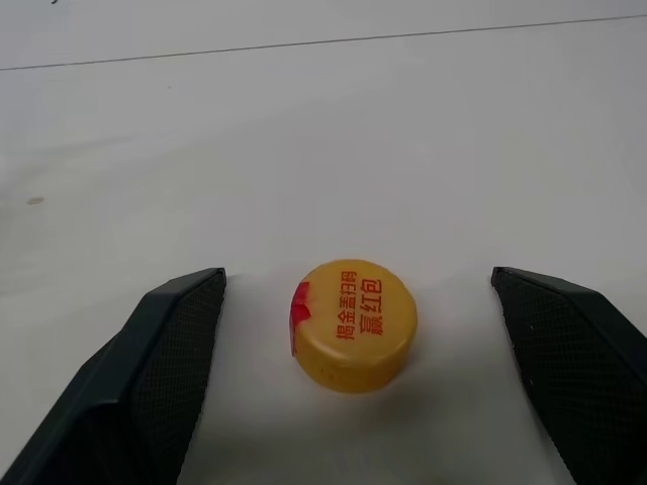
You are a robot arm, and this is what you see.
<question>Could you estimate how far the spot at pixel (507, 433) is from the camera?</question>
<answer>The z-distance from the camera to the spot at pixel (507, 433) is 0.088m.</answer>
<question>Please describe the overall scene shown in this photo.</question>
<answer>A small, round yellow cap with printed Chinese characters rests on a plain white surface. Two black gripper fingers are visible, one on either side of the cap. A thin dark line runs across the surface near the top of the view.</answer>
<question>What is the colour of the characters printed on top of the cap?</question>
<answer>Red</answer>
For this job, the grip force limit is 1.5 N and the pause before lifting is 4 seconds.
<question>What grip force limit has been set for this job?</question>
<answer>1.5 N</answer>
<question>Give me the depth of the yellow cap at pixel (354, 322).</question>
<answer>From the lens, the yellow cap at pixel (354, 322) is about 0.089m away.</answer>
<question>Looking at this photo, what's the depth of the spot at pixel (467, 432)?</question>
<answer>The spot at pixel (467, 432) lies at roughly 0.089m from the camera.</answer>
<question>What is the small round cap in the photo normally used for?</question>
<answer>Sealing a bottle or container</answer>
